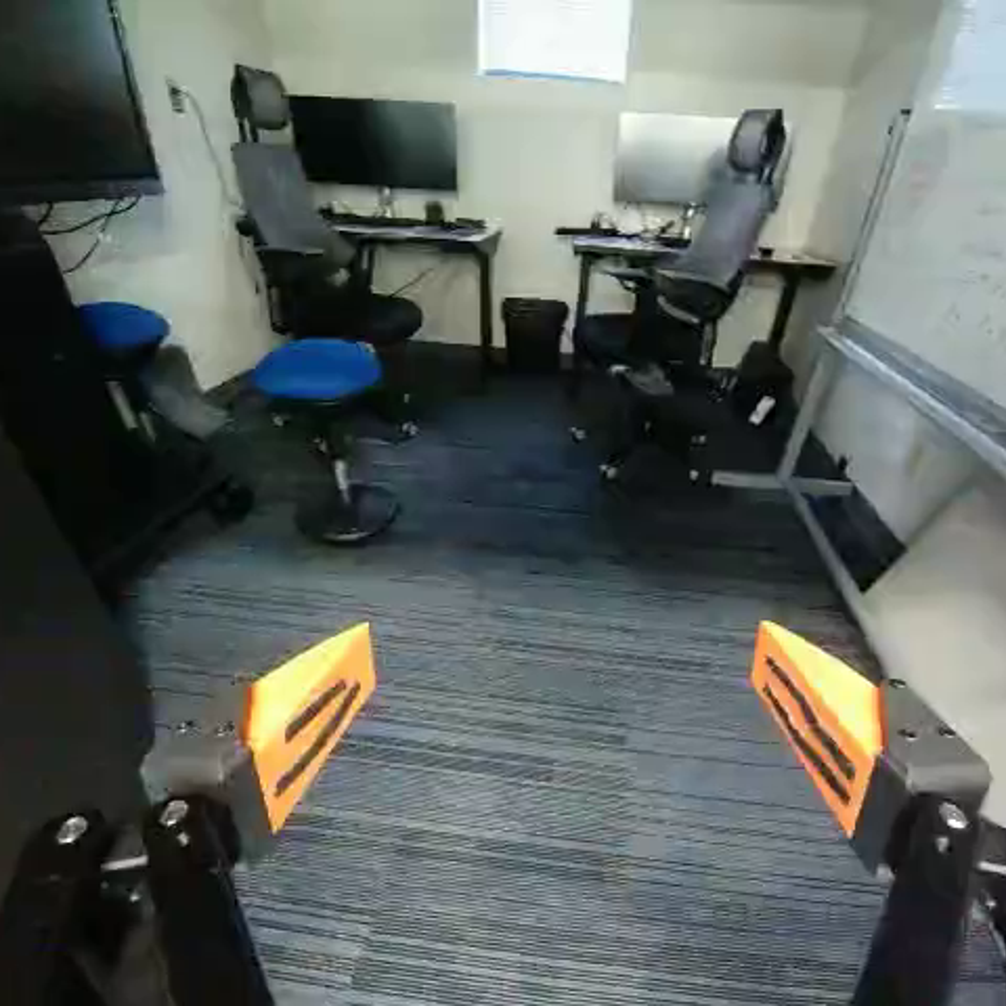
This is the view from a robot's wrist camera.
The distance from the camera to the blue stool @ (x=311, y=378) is 1.3 m.
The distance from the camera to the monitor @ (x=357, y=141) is 2.5 m.
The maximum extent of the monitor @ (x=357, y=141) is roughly 0.8 m.
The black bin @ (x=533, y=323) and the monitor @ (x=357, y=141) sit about 1.2 m from each other.
